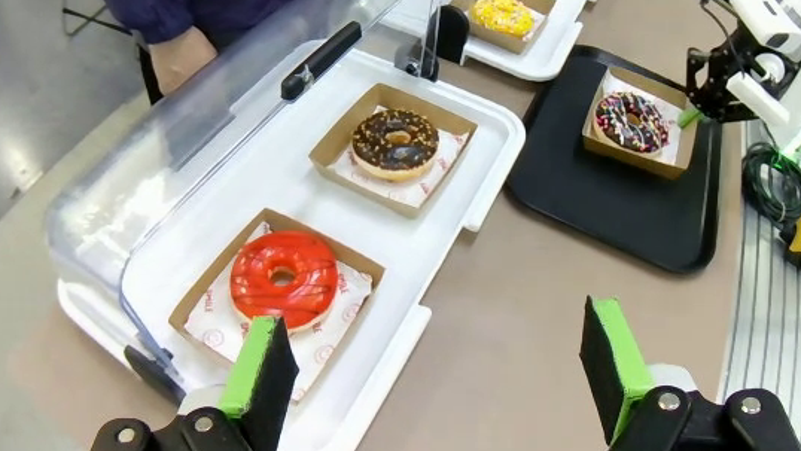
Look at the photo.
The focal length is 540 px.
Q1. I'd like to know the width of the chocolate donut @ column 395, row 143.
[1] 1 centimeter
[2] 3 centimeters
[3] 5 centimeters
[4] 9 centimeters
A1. 4

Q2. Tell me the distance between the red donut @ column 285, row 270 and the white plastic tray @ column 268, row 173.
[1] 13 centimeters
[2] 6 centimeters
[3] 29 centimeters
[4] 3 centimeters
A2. 1

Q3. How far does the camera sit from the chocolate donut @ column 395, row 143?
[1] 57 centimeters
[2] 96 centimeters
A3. 1

